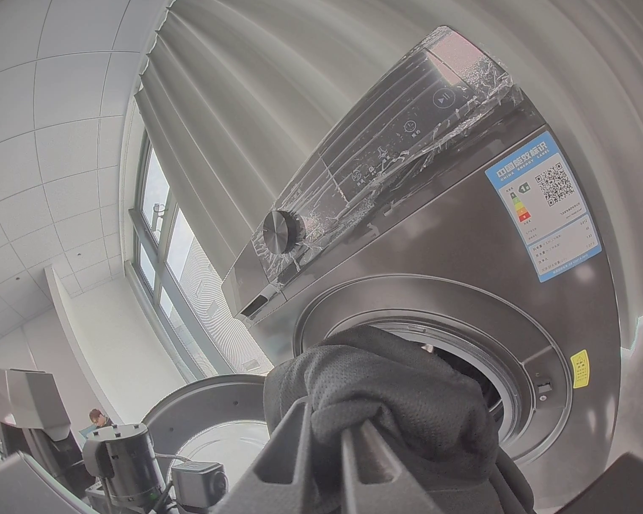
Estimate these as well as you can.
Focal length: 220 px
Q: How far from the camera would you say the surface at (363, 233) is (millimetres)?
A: Around 229 millimetres.
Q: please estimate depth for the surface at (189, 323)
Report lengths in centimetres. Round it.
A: Around 228 centimetres.
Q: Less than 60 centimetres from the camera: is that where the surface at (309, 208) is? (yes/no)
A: Yes.
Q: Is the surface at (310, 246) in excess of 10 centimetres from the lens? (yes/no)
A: Yes.
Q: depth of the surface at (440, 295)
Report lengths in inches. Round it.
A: Around 8 inches.
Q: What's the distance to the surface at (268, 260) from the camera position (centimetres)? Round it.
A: Around 33 centimetres.
